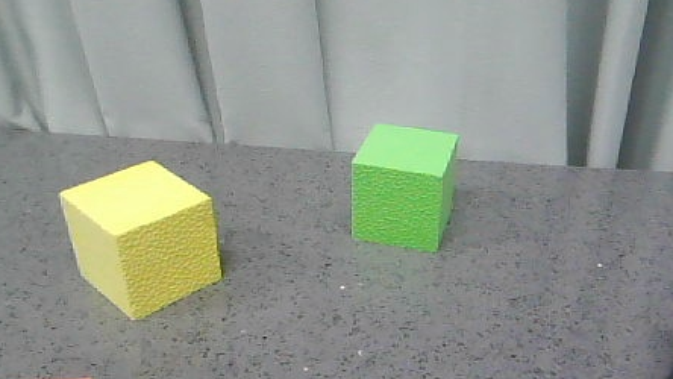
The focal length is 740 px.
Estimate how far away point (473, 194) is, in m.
0.572
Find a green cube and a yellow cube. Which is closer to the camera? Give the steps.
Green cube: pixel (403, 169), depth ≈ 47.4 cm
Yellow cube: pixel (140, 225), depth ≈ 40.7 cm
Depths: 40.7 < 47.4
Closer to the camera: yellow cube
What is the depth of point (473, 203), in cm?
56.0
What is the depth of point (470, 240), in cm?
52.0
